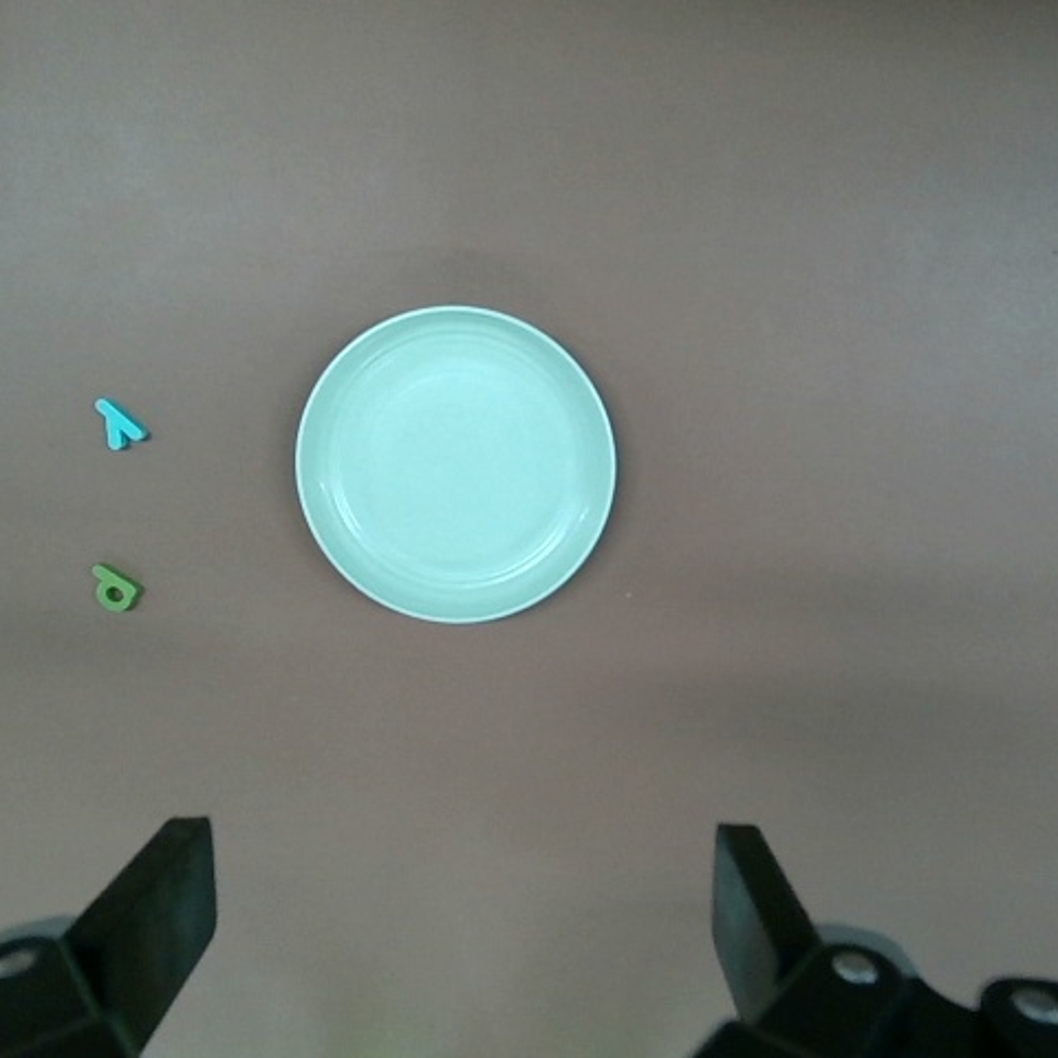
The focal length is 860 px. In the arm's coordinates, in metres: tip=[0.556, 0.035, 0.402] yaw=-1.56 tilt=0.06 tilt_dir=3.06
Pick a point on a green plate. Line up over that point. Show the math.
Green plate: at (455, 466)
Where the gripper would land: (509, 515)
Gap right in the picture ≈ -0.035 m
Gap up in the picture ≈ 0.033 m
Picture right, in the arm's axes = (cos(yaw), sin(yaw)) = (cos(-1.56), sin(-1.56)) = (0.011, -1.000)
Picture up, in the arm's axes = (-sin(yaw), cos(yaw)) = (1.000, 0.011)
Move = gap right * picture right + gap up * picture up = -0.035 * (0.011, -1.000) + 0.033 * (1.000, 0.011) = (0.033, 0.035) m
Goal = tip + move = (0.556, 0.035) + (0.033, 0.035) = (0.589, 0.070) m
Length of the move = sqrt(0.033^2 + 0.035^2) = 0.048 m
Lined up to begin with (within 0.02 m)? 0.048 >= 0.02, so no
